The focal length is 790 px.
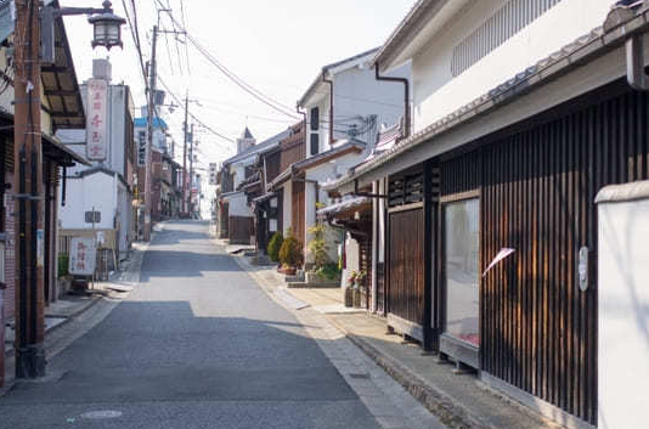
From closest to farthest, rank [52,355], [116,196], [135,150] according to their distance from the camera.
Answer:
[52,355]
[116,196]
[135,150]

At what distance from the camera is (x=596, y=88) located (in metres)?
6.14

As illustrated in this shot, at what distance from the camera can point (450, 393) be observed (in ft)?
30.7

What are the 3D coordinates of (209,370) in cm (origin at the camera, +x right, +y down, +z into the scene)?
(-173, 234, 1190)

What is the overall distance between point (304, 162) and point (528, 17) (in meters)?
21.0

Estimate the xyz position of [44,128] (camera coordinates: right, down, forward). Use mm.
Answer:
(-7370, -2271, 20794)

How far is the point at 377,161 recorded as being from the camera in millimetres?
13863

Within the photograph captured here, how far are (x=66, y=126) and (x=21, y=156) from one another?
11.9 meters

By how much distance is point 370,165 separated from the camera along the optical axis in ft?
47.8

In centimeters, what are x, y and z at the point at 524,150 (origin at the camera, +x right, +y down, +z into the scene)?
(221, -71, 869)

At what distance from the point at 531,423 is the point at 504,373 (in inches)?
56.1

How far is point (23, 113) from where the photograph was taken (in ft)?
37.2

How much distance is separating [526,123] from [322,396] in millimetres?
4307

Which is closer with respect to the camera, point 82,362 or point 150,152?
point 82,362

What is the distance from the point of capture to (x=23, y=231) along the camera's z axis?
1143 cm

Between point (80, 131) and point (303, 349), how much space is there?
101 ft

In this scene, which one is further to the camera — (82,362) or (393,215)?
(393,215)

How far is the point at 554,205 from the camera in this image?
7.79m

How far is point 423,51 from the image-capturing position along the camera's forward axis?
51.7 feet

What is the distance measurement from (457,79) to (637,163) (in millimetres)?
7746

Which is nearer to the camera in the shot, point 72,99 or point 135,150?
point 72,99

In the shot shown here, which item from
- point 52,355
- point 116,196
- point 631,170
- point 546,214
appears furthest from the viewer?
point 116,196

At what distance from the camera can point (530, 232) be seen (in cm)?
847
